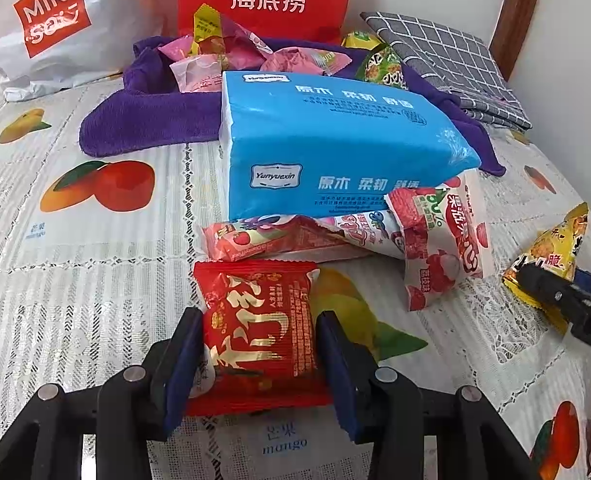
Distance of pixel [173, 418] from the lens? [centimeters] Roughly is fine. 6 cm.
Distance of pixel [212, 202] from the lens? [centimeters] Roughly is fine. 17 cm.
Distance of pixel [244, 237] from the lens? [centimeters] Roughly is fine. 13 cm.
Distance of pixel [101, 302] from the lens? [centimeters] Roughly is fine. 12 cm.
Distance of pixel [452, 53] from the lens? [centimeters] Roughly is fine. 43 cm.
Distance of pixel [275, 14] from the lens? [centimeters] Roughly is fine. 31 cm.
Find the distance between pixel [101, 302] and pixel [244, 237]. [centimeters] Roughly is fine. 7 cm.
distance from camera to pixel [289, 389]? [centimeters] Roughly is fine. 9 cm.
